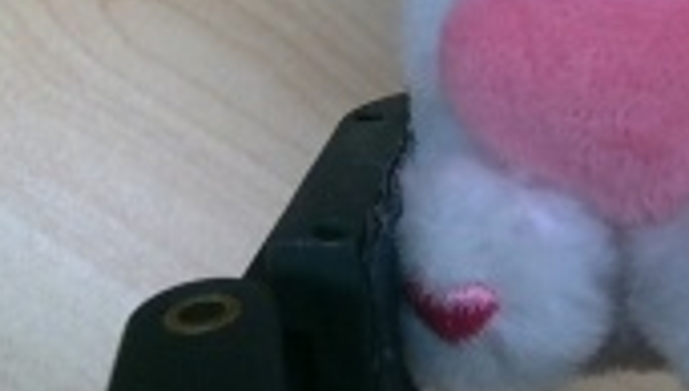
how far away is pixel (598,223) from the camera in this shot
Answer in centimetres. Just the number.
6.2
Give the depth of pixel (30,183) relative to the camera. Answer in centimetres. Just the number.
19.6
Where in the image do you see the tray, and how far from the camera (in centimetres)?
No tray in this image.
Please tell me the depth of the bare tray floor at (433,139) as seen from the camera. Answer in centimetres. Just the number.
Not visible.
